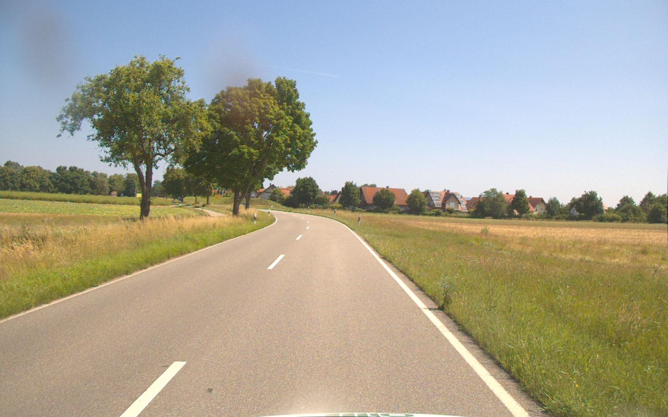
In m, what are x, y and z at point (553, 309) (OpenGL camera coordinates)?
(3.09, -1.44, -8.14)

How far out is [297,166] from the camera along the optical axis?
5324 cm

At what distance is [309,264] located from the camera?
14497mm

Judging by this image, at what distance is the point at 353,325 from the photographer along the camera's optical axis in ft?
23.7

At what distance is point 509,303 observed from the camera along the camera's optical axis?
801 centimetres

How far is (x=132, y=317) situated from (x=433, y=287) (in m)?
4.96

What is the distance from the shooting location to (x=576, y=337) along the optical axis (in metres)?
6.27

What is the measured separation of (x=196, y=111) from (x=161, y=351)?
2032 centimetres

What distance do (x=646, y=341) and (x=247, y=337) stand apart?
4.45 m

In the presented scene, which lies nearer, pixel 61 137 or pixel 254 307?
pixel 254 307

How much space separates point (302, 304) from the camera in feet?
28.7

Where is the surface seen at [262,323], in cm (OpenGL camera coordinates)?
(-101, -147, -737)

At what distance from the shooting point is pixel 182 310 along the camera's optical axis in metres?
8.22

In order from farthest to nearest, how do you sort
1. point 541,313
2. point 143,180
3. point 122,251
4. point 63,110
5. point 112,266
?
1. point 143,180
2. point 63,110
3. point 122,251
4. point 112,266
5. point 541,313

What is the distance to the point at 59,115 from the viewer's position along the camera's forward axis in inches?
948

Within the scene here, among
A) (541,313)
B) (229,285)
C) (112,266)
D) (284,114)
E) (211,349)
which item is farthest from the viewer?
(284,114)

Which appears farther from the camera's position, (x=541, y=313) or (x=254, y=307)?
(x=254, y=307)

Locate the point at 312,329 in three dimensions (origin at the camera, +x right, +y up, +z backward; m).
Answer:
(-0.33, -1.49, -7.07)

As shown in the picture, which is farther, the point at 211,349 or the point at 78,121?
the point at 78,121

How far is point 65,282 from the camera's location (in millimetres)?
9908

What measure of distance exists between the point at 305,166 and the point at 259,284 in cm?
4301

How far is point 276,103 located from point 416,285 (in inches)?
1521

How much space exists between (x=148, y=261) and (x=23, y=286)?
16.9 ft
